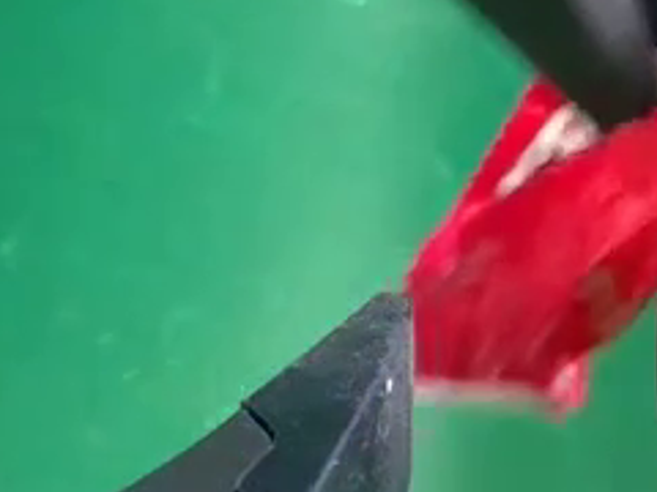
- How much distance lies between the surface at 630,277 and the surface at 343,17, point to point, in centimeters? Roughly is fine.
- approx. 31 centimeters
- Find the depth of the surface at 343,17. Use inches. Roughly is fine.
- approx. 16 inches
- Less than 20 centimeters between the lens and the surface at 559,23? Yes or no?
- yes
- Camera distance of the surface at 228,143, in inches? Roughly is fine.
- approx. 16 inches
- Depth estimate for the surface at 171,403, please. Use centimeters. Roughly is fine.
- approx. 38 centimeters
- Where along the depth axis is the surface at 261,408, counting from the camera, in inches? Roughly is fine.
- approx. 3 inches
